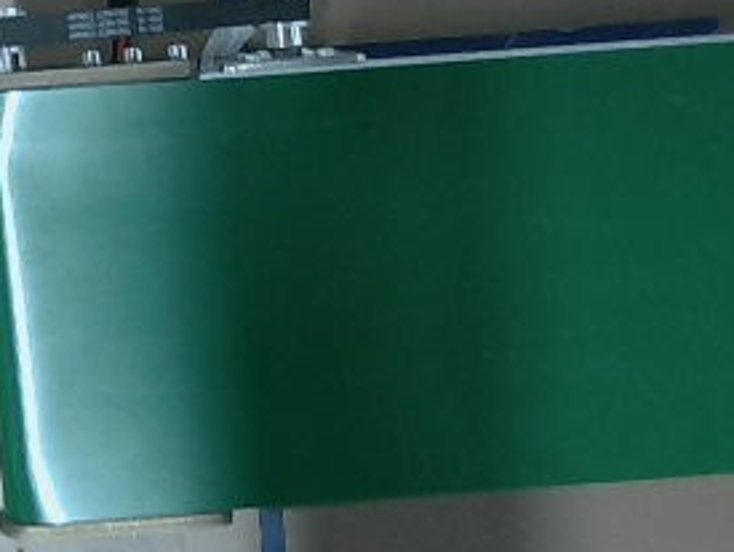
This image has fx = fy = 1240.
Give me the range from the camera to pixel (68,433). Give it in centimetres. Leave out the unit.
42.0

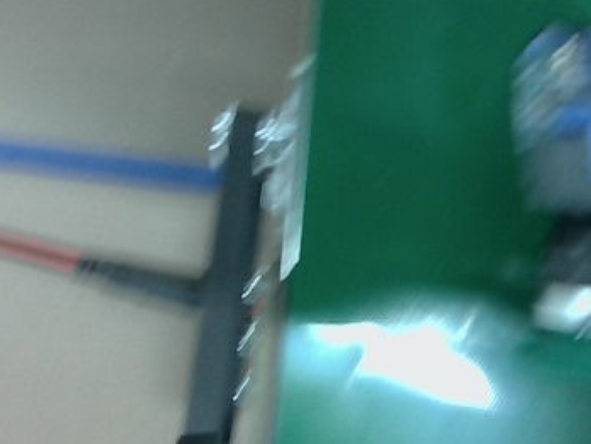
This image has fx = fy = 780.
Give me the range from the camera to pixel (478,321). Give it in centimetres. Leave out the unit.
24.1

